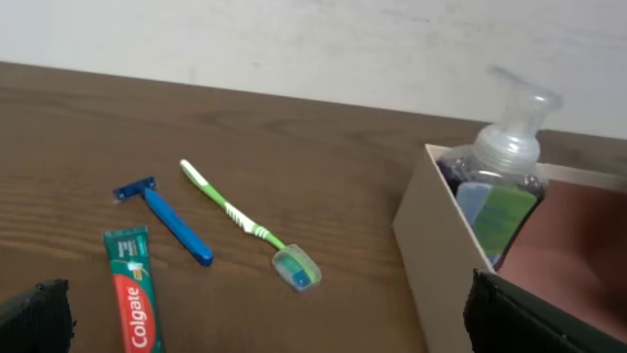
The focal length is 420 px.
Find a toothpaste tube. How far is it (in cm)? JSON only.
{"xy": [125, 241], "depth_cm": 31.9}
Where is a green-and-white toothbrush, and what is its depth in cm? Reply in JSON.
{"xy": [292, 263], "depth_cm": 32.0}
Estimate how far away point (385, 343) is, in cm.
28.8
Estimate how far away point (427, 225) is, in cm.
32.4
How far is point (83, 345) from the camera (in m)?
0.255
